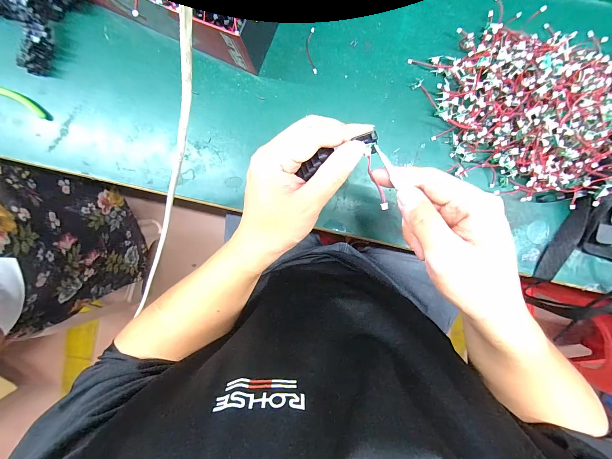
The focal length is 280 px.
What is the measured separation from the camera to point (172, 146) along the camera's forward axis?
0.38 m

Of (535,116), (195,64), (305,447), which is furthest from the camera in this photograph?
(195,64)

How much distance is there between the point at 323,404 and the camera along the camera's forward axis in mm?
193

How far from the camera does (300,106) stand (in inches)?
14.42

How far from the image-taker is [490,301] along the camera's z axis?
21.3cm

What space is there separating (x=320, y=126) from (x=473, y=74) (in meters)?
0.23

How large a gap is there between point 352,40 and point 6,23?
1.451ft

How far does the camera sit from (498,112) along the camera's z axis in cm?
33.2

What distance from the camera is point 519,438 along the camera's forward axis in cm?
20.6

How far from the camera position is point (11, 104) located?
0.38 metres

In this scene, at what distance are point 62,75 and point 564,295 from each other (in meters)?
0.78

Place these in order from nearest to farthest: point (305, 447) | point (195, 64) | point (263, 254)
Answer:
point (305, 447) → point (263, 254) → point (195, 64)

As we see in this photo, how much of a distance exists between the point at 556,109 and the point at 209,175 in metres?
0.41

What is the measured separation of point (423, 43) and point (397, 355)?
36.2 centimetres

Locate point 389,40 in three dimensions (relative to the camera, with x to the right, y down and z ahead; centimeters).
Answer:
(10.4, -23.6, 35.4)

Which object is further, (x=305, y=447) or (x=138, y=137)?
(x=138, y=137)

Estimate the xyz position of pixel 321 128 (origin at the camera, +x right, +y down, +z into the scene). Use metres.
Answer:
(0.013, -0.083, 0.235)

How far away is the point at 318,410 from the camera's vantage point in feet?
0.62

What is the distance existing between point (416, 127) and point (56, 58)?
1.534ft

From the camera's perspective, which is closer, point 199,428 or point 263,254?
point 199,428

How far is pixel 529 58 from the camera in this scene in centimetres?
31.5

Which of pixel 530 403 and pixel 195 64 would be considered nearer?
pixel 530 403

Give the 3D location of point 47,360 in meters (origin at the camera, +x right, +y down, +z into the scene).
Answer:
(-1.069, 0.540, 1.175)
